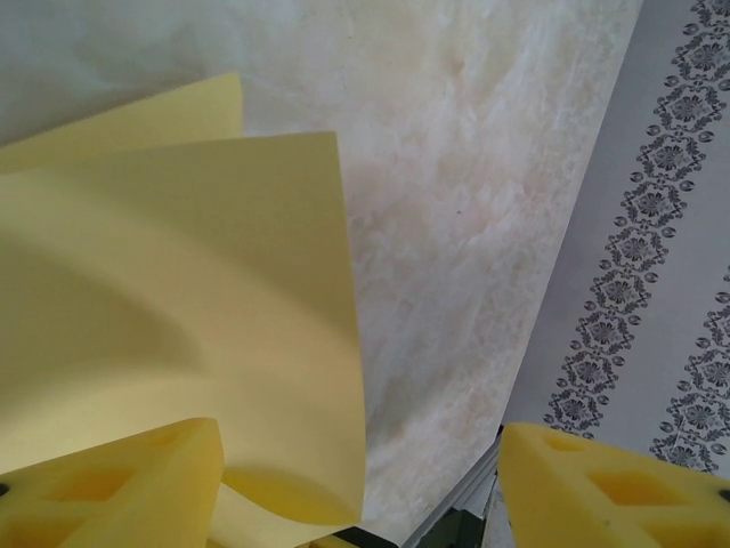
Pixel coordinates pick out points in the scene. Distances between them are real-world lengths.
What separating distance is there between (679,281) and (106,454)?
26.25 inches

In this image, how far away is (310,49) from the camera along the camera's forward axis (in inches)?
5.20

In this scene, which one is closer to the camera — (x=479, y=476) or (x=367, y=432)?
(x=367, y=432)

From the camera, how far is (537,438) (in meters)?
0.080

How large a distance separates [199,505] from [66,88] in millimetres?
83

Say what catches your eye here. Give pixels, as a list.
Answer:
- curved paper [172,321]

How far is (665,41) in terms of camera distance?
549 millimetres

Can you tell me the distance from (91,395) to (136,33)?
8.4 centimetres

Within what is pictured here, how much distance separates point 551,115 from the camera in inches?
13.53

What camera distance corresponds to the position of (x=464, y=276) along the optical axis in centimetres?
30.1

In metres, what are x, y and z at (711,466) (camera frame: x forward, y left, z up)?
(0.562, -0.447, -0.238)

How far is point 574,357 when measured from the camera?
0.634m

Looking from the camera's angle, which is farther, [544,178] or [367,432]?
[544,178]

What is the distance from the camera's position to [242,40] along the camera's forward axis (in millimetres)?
113

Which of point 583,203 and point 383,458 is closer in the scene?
point 383,458

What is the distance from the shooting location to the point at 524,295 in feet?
1.504

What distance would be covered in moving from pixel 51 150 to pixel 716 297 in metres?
0.681

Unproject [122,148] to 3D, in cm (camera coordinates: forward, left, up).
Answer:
(9.8, 5.2, 2.8)
